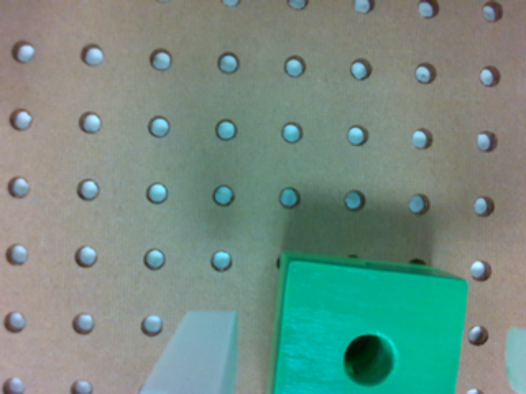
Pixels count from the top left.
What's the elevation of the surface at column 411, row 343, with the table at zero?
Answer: Its height is 3.3 cm.
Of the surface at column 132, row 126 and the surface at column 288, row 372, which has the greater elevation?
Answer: It's the surface at column 288, row 372.
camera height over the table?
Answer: The camera is at 19.4 cm.
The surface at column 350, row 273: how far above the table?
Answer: Its height is 3.2 cm.
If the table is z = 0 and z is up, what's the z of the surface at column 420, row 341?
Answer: Its height is 3.3 cm.
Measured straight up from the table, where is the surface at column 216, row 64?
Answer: It's 0.0 cm up.
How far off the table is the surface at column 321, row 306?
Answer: Its height is 3.2 cm.
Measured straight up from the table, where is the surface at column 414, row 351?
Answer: Its height is 3.2 cm.
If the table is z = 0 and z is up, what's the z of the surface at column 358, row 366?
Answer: Its height is 1.7 cm.
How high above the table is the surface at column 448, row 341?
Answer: It's 3.3 cm up.
